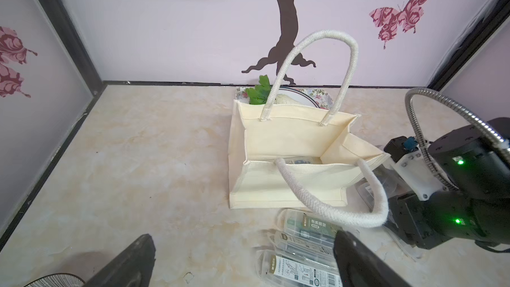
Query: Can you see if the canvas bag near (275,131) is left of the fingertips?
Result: no
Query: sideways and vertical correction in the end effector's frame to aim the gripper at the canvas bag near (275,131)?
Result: right: 6.6 centimetres, down: 7.2 centimetres
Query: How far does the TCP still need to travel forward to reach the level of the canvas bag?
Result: 28.2 centimetres
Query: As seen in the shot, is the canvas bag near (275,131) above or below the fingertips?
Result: above
